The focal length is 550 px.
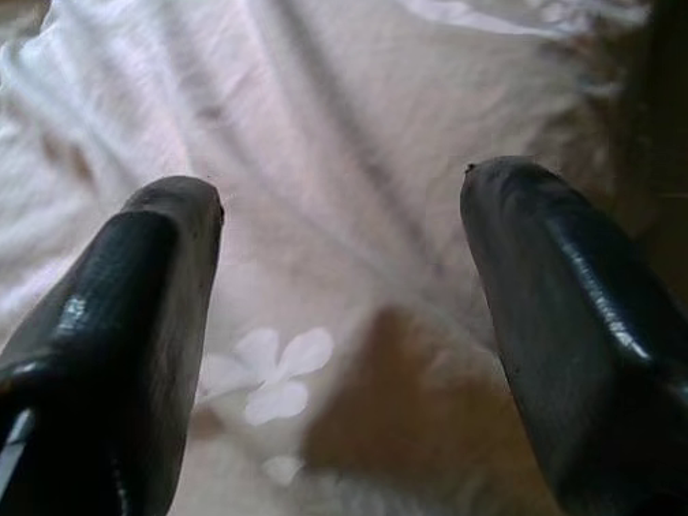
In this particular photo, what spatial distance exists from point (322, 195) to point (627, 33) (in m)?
0.166

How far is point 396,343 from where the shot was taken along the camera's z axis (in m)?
0.144

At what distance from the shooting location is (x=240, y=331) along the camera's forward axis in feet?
0.543

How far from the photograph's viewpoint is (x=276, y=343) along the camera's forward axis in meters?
0.158

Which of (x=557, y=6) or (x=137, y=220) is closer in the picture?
(x=137, y=220)

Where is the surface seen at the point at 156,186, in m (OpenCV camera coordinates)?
(-0.030, -0.011, 0.087)

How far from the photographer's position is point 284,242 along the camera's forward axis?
18.7cm

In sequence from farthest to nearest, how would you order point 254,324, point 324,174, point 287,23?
1. point 287,23
2. point 324,174
3. point 254,324

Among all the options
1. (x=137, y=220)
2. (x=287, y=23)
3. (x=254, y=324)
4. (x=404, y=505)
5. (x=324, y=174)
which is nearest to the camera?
(x=137, y=220)

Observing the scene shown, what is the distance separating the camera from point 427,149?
0.207 meters

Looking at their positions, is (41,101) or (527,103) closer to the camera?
(527,103)

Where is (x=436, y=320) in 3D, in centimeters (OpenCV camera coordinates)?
(2.5, 1.7, 15.0)

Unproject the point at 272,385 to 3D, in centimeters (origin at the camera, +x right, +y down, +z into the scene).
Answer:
(-1.9, 3.4, 14.9)

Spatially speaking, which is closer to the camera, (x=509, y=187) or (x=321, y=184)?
(x=509, y=187)

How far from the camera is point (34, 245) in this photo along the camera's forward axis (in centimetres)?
23.0

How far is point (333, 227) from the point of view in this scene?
187mm

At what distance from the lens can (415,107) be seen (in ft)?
0.720

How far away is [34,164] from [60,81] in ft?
0.168

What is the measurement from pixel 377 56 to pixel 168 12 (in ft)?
0.413

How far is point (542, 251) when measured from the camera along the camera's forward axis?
69 mm

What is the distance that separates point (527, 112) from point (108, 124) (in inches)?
7.27

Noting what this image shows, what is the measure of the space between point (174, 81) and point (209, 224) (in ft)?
0.620

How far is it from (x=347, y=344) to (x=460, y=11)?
0.174m
